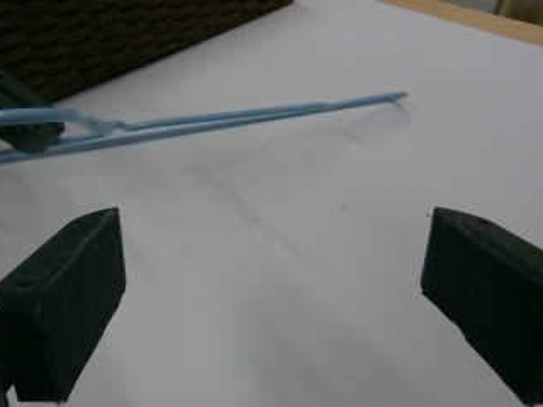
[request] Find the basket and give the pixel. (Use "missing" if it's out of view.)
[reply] column 94, row 34
